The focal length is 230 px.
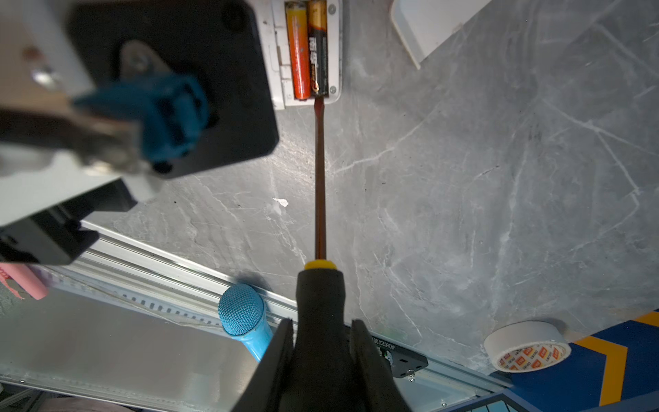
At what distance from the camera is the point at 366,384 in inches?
2.47

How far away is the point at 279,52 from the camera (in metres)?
0.13

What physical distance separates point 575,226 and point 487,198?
9.7 centimetres

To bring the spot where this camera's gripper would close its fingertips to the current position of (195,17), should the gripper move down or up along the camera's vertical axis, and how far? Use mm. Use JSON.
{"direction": "up", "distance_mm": 80}

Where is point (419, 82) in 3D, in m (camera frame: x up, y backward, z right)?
(0.071, -0.150, 0.063)

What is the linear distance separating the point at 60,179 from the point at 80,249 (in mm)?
41

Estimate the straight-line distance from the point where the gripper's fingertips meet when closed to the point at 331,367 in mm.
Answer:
30

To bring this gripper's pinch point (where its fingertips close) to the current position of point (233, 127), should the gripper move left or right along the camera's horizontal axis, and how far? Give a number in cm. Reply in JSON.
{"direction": "left", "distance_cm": 1.9}

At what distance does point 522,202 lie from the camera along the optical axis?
0.659ft

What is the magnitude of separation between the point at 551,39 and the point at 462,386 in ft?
1.74

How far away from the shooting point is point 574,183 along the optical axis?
0.19m

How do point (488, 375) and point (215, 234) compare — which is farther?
point (488, 375)

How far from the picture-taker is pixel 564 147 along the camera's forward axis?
0.567 feet

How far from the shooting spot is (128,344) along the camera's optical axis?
364 millimetres

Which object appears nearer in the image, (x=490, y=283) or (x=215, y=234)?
(x=215, y=234)

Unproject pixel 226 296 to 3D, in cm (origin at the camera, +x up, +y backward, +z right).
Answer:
(-9.8, -25.0, -10.3)

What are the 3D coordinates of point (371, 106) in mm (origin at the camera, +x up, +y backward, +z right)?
(59, -158, 34)

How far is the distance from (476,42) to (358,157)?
95 mm

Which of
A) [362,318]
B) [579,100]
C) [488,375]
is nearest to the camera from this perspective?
[579,100]

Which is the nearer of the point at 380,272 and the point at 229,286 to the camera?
the point at 380,272

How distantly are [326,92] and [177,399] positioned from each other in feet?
2.21

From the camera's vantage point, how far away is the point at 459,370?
1.306 ft

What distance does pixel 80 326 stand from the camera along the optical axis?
0.33 metres

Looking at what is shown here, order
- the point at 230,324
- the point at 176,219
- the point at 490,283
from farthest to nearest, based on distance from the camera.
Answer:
the point at 490,283 → the point at 230,324 → the point at 176,219

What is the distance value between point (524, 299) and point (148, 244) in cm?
43.2

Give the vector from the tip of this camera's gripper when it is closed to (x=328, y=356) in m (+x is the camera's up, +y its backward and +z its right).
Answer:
(0.008, 0.027, 0.003)

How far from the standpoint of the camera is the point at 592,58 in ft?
0.46
